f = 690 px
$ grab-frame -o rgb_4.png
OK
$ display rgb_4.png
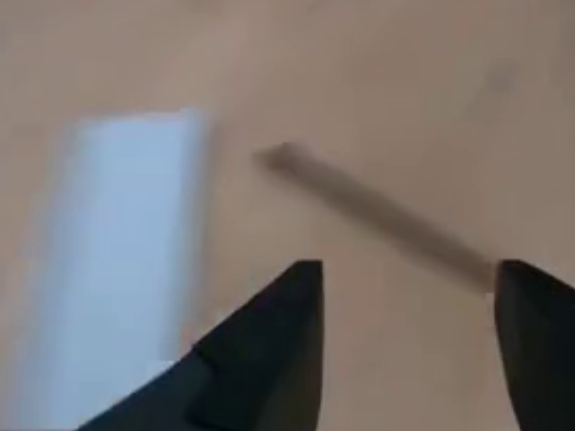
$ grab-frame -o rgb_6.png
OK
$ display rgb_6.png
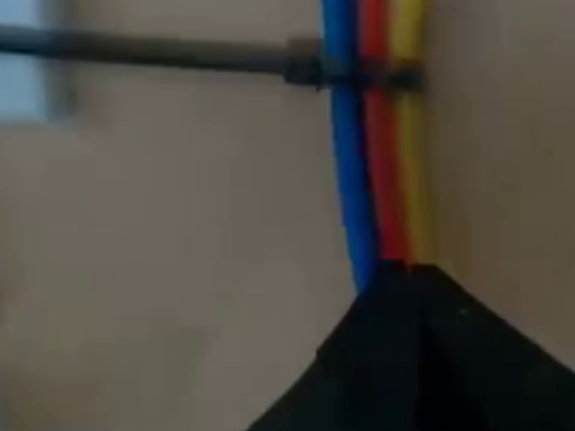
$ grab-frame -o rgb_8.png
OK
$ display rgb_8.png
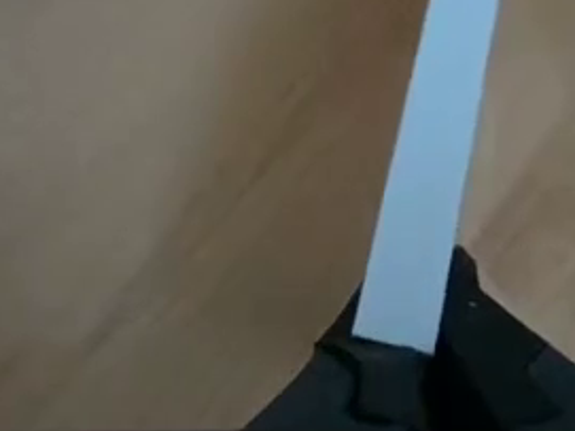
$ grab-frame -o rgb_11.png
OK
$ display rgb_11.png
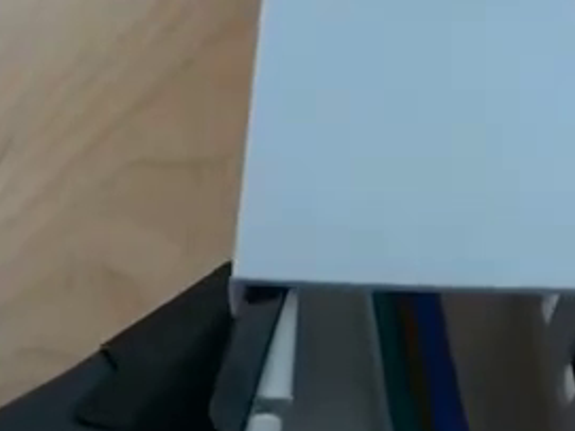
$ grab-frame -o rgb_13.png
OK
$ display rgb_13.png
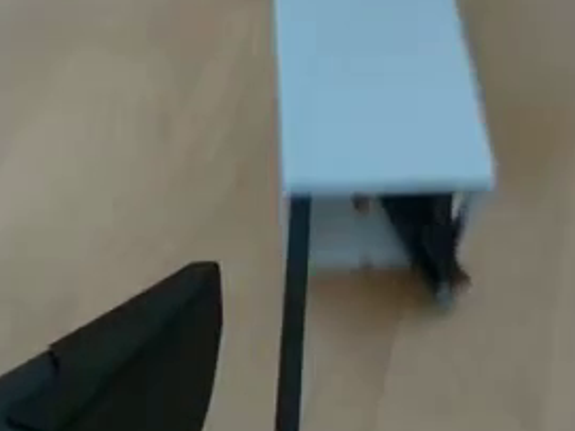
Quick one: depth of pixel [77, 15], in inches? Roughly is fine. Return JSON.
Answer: {"result_in": 9}
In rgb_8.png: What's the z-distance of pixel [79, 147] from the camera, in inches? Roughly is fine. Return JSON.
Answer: {"result_in": 4}
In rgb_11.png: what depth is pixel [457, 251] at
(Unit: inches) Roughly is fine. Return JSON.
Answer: {"result_in": 3}
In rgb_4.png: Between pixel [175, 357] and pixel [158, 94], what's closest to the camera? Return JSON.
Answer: {"result": "pixel [175, 357]"}
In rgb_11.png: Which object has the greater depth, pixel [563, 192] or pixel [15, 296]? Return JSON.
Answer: {"result": "pixel [15, 296]"}
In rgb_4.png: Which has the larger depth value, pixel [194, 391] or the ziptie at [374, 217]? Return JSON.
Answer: {"result": "ziptie at [374, 217]"}
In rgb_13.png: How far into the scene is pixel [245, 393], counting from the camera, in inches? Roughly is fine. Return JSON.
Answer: {"result_in": 7}
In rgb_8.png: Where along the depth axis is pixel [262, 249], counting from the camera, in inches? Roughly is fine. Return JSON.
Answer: {"result_in": 4}
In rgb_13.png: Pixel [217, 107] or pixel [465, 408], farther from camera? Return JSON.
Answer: {"result": "pixel [217, 107]"}
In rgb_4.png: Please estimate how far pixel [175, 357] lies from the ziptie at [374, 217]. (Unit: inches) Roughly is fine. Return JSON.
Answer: {"result_in": 3}
